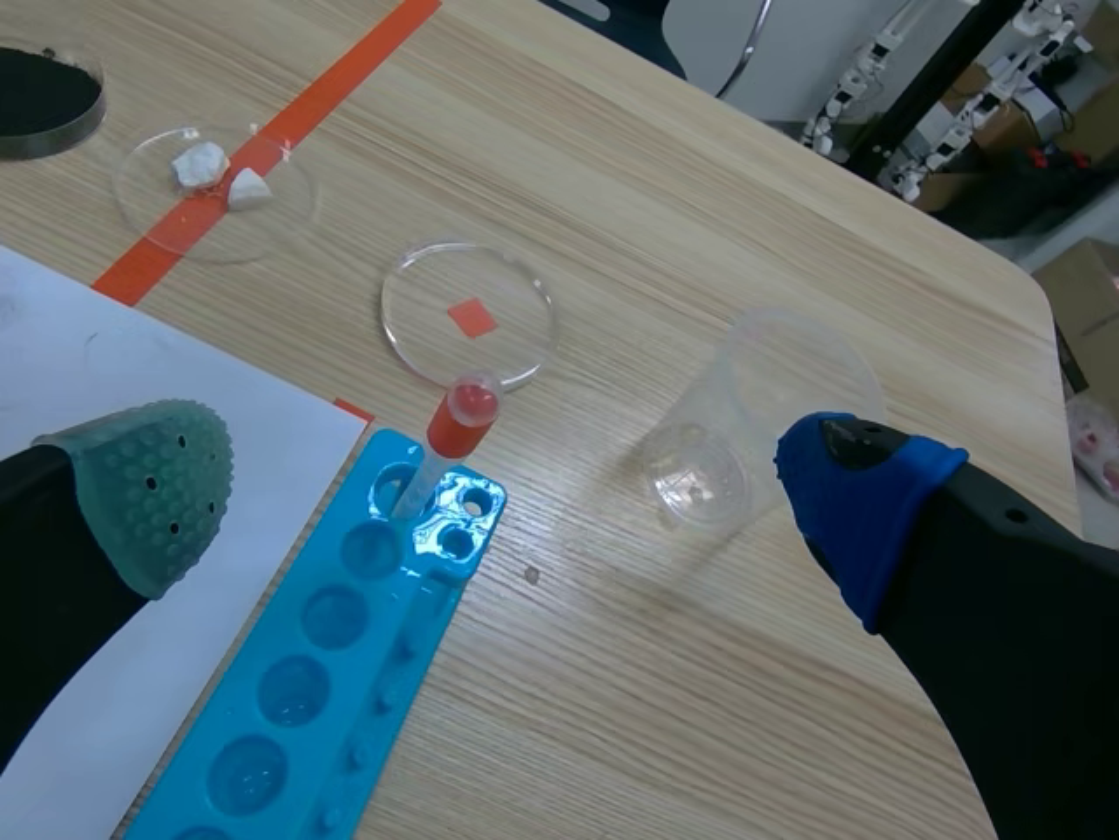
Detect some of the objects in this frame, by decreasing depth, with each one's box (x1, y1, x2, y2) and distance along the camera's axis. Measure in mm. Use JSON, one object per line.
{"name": "cardboard box", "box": [913, 172, 983, 214], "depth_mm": 1723}
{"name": "cardboard box", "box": [941, 65, 1042, 152], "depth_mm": 1640}
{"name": "clear petri dish", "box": [379, 242, 558, 392], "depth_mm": 339}
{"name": "white chunk", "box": [227, 168, 273, 212], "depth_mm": 323}
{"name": "white chunk", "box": [173, 142, 229, 191], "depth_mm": 317}
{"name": "clear petri dish", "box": [114, 124, 318, 262], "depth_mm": 315}
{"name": "clear petri dish", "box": [0, 32, 107, 161], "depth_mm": 310}
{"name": "clear plastic cup", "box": [642, 308, 885, 534], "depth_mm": 286}
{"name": "white paper sheet", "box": [0, 247, 364, 840], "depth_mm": 270}
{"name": "blue test tube rack", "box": [126, 430, 505, 840], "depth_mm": 176}
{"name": "test tube", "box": [392, 371, 502, 518], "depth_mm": 144}

